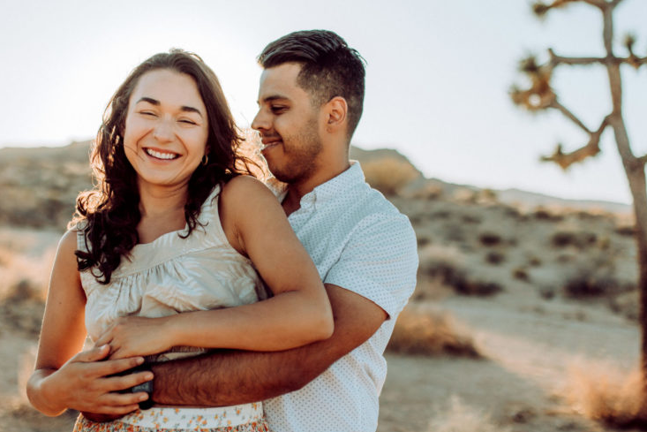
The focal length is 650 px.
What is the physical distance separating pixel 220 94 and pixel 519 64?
7.75 metres

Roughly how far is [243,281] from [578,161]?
7863mm

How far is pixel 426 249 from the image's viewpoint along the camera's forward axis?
923 inches

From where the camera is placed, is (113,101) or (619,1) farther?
(619,1)

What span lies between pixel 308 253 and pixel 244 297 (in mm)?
252

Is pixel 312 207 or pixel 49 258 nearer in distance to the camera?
pixel 312 207

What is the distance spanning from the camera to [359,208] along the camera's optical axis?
231 cm

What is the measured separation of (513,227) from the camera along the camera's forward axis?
32.7 metres

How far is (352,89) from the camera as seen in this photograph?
2658 mm

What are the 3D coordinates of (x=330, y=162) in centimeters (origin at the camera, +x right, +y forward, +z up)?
(3, 254, 21)

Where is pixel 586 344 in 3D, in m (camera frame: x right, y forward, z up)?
(5.54, 14.21, -2.70)

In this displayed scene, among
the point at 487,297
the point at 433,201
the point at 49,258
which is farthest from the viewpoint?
the point at 433,201

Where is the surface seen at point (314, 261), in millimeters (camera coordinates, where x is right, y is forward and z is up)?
(-32, 2287, -161)

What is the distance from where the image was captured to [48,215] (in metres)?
26.9

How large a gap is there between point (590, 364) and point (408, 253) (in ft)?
32.0

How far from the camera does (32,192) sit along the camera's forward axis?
2984 cm

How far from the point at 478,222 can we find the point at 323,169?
32.1 meters

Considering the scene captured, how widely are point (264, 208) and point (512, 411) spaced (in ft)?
26.0

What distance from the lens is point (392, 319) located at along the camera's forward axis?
218 cm

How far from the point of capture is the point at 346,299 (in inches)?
79.6

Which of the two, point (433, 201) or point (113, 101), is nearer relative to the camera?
point (113, 101)

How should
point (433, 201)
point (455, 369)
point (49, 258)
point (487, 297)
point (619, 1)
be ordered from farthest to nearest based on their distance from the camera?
1. point (433, 201)
2. point (487, 297)
3. point (49, 258)
4. point (455, 369)
5. point (619, 1)

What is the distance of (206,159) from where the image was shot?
2.25 meters
